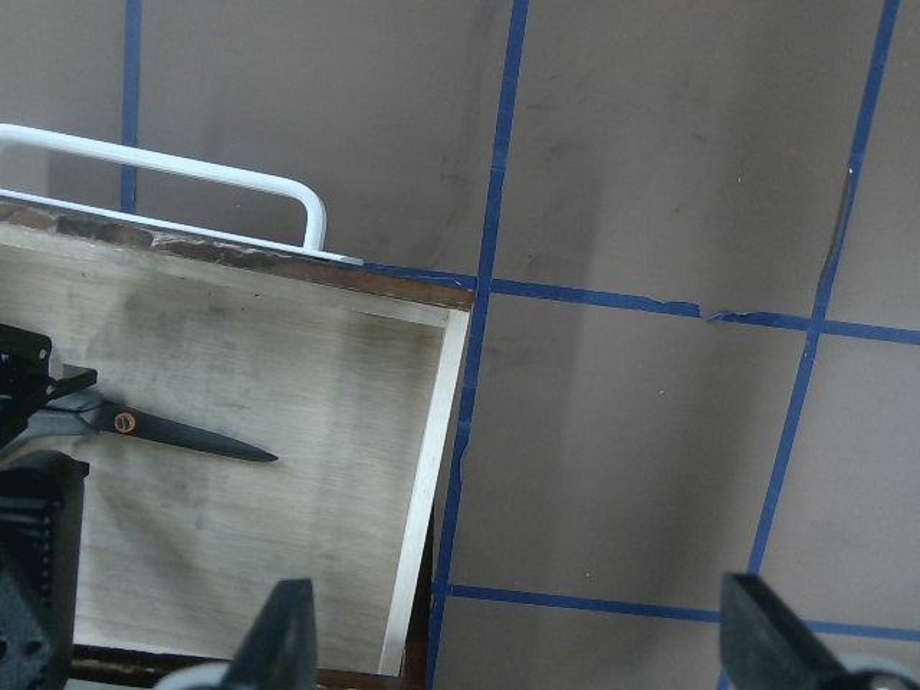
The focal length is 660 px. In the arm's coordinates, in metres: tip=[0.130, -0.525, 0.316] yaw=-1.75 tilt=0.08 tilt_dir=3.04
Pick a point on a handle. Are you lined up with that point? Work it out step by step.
Handle: pixel (20, 135)
Spot straight below the gripper: (478, 350)
Error right in the image ≈ -0.214 m
Error up in the image ≈ 0.131 m
Image right, in the arm's axes = (cos(yaw), sin(yaw)) = (cos(-1.75), sin(-1.75)) = (-0.178, -0.984)
Image up, in the arm's axes = (-sin(yaw), cos(yaw)) = (0.984, -0.178)
Move = error right × image right + error up × image up = -0.214 × (-0.178, -0.984) + 0.131 × (0.984, -0.178) = (0.167, 0.187) m
New position = tip + move = (0.130, -0.525) + (0.167, 0.187) = (0.297, -0.338) m
Length of the move = √(0.167² + 0.187²) = 0.251 m
Lined up (within 0.02 m)? 0.251 ≥ 0.02, so no
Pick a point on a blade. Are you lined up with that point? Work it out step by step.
Blade: pixel (112, 417)
Spot straight below the gripper: (478, 350)
Error right in the image ≈ -0.193 m
Error up in the image ≈ -0.008 m
Image right, in the arm's axes = (cos(yaw), sin(yaw)) = (cos(-1.75), sin(-1.75)) = (-0.178, -0.984)
Image up, in the arm's axes = (-sin(yaw), cos(yaw)) = (0.984, -0.178)
Move = error right × image right + error up × image up = -0.193 × (-0.178, -0.984) + (-0.008) × (0.984, -0.178) = (0.026, 0.191) m
New position = tip + move = (0.130, -0.525) + (0.026, 0.191) = (0.156, -0.334) m
Length of the move = √(0.026² + 0.191²) = 0.193 m
Lined up (within 0.02 m)? 0.193 ≥ 0.02, so no
